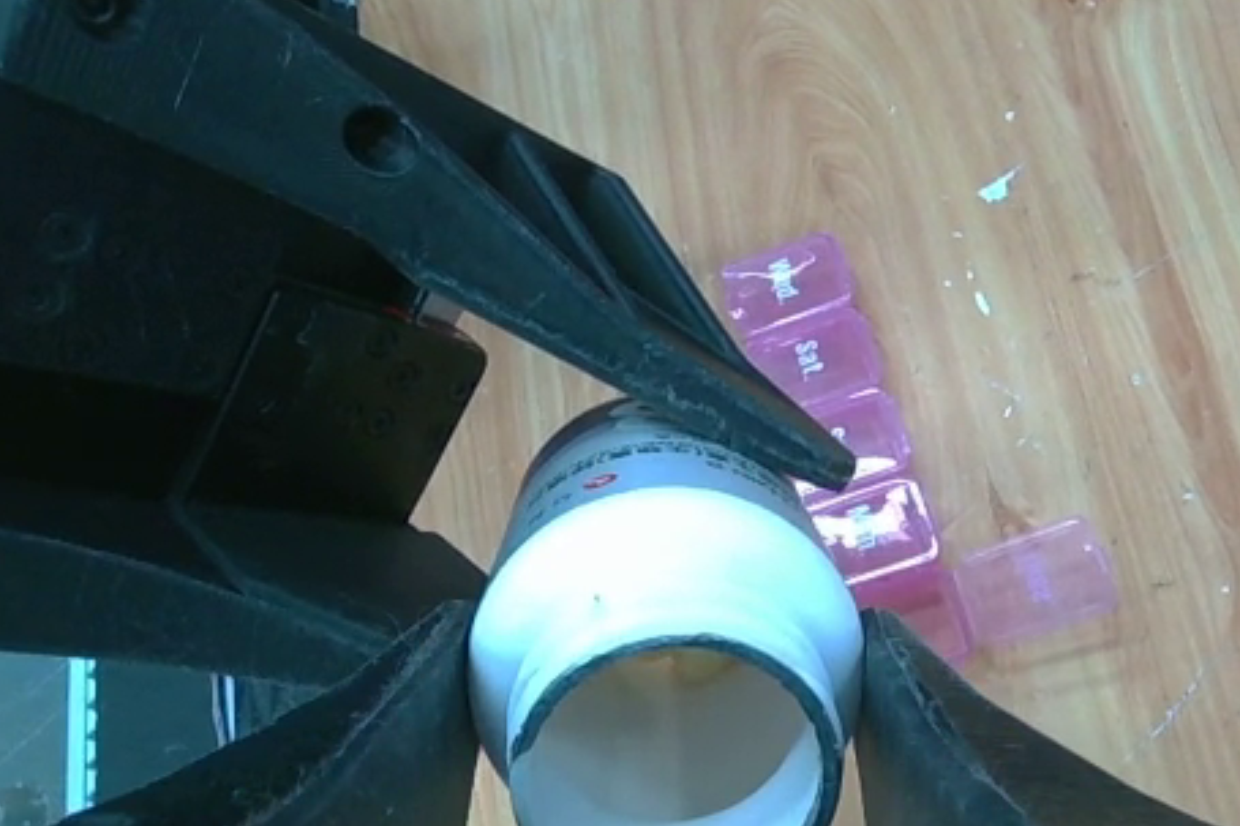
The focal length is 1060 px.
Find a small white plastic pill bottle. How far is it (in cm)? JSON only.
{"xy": [666, 639], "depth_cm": 11.0}
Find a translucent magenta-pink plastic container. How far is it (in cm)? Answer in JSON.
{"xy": [783, 284], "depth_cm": 33.7}
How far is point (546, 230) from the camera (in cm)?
16.3
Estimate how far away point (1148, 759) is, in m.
0.300
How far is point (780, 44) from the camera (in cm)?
38.8
